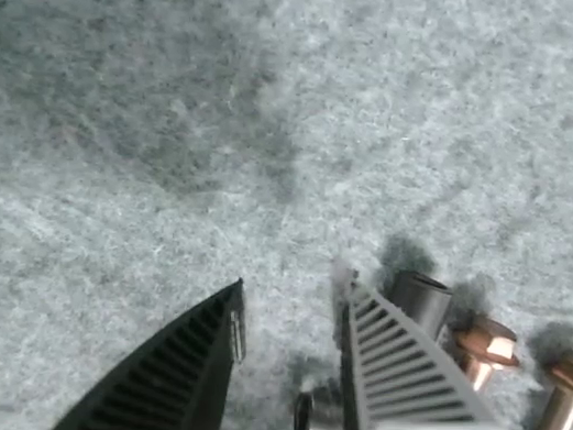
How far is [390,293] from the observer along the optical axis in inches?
6.17

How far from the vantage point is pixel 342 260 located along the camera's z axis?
15.5cm

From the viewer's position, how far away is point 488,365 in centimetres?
15.6

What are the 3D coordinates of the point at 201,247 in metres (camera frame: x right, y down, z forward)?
(-0.026, 0.010, 0.149)

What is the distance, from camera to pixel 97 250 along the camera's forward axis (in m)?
0.146

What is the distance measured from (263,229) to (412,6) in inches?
3.06

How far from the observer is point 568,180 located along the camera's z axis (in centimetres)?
15.9

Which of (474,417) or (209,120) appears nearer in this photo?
(474,417)

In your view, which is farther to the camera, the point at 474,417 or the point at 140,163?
the point at 140,163

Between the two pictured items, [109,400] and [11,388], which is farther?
[11,388]

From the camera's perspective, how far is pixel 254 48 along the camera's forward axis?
0.468 ft

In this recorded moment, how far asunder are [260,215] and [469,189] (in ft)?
0.214

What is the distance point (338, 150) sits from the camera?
0.490 feet

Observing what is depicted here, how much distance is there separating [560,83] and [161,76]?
0.119 meters

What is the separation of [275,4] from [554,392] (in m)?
0.150

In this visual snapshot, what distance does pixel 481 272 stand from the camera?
16.1 cm

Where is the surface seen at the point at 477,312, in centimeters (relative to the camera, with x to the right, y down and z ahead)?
(6.2, 3.2, 16.3)

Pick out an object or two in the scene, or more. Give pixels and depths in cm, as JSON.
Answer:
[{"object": "small sleeve", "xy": [316, 420], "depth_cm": 14.9}]
